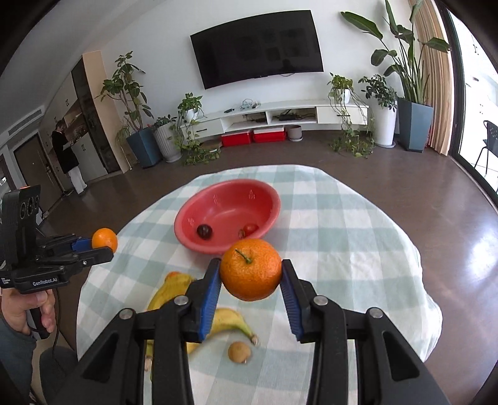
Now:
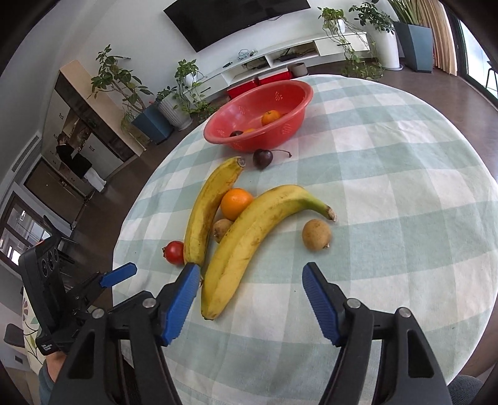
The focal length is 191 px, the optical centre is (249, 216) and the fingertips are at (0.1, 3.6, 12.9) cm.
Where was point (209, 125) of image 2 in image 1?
[183, 211]
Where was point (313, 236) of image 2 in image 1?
[235, 355]
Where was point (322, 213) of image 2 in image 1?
[248, 337]
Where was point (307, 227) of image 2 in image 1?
[232, 346]
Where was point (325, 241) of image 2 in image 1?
[243, 359]
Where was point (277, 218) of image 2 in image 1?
[213, 333]
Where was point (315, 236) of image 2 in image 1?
[236, 355]
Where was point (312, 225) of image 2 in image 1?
[235, 347]
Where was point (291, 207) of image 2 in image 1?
[225, 327]
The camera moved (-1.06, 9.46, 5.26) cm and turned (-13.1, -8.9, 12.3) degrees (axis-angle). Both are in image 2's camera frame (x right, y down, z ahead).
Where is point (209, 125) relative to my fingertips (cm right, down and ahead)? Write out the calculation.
In image 1: (183, 211)
Lens distortion: too large to triangulate
Estimated depth ≈ 29.9 cm
Right of the camera ≈ -6.9 cm
Down from the camera ≈ -15.8 cm
Offset = (right, down, depth) - fingertips = (-6.9, -15.8, 29.9) - (0.1, 3.6, 12.9) = (-7.0, -19.4, 17.0) cm
Would the fingertips close on that exact spot? no
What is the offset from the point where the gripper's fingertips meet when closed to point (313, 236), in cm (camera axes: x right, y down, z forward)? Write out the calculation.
In image 1: (235, 355)
Lens distortion: too large to triangulate
Estimated depth ≈ 15.1 cm
Right of the camera ≈ 5.3 cm
Down from the camera ≈ 1.7 cm
Offset = (right, down, depth) - fingertips = (5.3, 1.7, 15.1) - (0.1, 3.6, 12.9) = (5.2, -1.9, 2.2) cm
Would the fingertips close on that exact spot? no
